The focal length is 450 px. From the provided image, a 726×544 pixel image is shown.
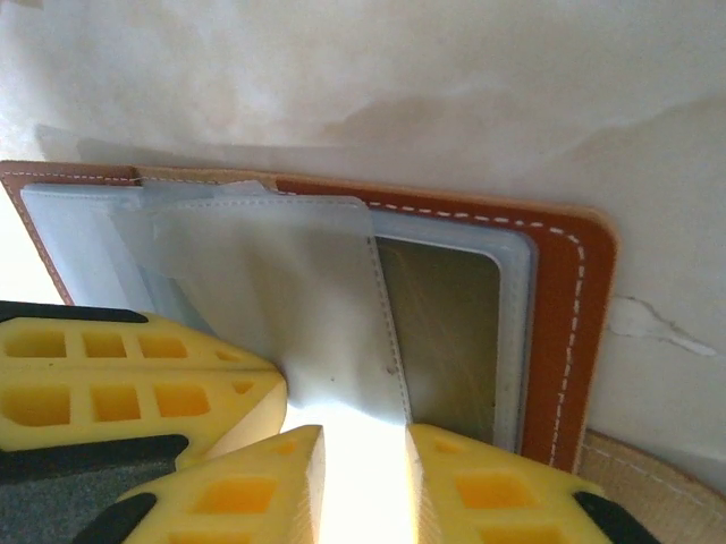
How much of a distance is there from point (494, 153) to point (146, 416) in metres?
0.074

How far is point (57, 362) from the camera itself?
0.084 metres

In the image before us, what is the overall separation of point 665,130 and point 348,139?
0.044 metres

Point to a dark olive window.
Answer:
(442, 340)

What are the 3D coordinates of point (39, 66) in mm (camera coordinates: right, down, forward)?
(-83, -54, 113)

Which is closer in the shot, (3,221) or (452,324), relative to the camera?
(452,324)

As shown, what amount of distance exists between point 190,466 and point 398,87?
0.069 meters

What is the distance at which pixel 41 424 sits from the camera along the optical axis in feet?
0.253

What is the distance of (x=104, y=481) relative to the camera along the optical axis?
6.8cm

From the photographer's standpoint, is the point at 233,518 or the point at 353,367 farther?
the point at 353,367

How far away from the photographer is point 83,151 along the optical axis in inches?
4.80

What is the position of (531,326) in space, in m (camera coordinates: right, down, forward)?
(0.026, 0.008, 0.069)

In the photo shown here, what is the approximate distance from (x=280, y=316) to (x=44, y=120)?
9.3cm

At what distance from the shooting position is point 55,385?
0.258 feet

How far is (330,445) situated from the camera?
0.116m

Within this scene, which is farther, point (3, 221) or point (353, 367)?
point (3, 221)

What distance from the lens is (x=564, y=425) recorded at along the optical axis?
0.074 m

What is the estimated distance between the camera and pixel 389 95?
2.62 inches
